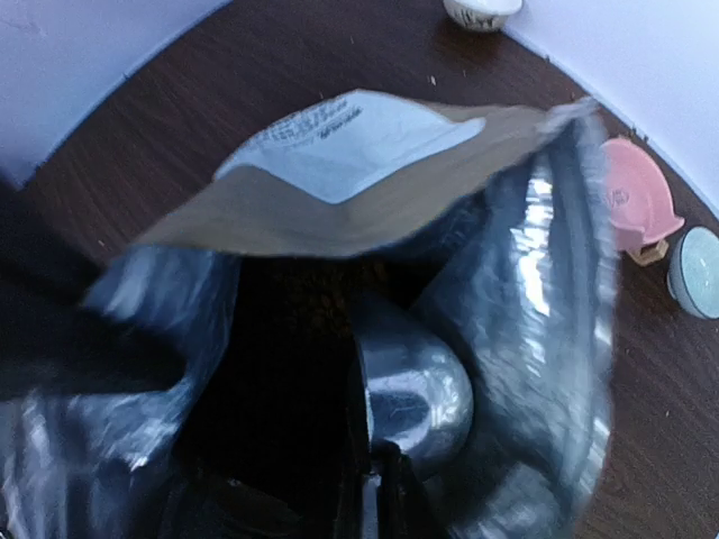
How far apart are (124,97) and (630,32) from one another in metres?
0.709

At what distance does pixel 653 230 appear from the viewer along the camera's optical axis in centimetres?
35.0

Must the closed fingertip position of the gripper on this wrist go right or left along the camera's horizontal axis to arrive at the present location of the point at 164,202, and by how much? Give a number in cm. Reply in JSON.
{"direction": "left", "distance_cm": 23.0}

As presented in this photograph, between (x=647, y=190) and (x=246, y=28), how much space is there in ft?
1.932

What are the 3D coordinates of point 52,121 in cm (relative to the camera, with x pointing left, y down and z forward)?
(45.8, -21.3, 39.8)

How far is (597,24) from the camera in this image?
38.4cm

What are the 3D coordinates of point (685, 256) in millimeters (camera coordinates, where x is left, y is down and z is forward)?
(-389, -13, 349)

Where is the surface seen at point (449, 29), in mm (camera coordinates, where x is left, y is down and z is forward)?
(-123, -346, 474)

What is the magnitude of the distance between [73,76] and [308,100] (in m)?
0.357

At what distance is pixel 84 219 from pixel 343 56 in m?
0.392

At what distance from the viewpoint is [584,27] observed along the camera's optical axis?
40.3cm

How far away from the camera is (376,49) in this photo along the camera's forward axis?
45.6 cm

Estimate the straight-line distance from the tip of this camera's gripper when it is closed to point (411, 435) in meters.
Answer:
0.015

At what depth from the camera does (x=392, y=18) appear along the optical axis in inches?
18.76

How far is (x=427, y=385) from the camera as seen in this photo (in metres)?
0.100

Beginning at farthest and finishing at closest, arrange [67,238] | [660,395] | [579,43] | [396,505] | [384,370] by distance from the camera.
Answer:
[579,43]
[67,238]
[660,395]
[384,370]
[396,505]

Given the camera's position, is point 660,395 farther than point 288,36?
No

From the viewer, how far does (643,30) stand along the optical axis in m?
0.340

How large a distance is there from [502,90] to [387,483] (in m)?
0.496

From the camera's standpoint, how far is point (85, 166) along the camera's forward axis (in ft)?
1.320

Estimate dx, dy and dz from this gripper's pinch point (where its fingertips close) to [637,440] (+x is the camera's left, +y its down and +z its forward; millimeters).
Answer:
(-311, 145, 237)

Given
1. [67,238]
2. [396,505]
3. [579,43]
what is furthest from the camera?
[579,43]

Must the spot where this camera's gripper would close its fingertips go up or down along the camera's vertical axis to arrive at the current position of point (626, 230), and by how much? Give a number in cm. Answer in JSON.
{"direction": "up", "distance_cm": 9.2}

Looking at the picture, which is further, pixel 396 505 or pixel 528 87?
pixel 528 87

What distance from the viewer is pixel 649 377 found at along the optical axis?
349 mm

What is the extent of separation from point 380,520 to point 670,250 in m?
0.521

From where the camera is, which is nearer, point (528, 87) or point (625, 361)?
point (625, 361)
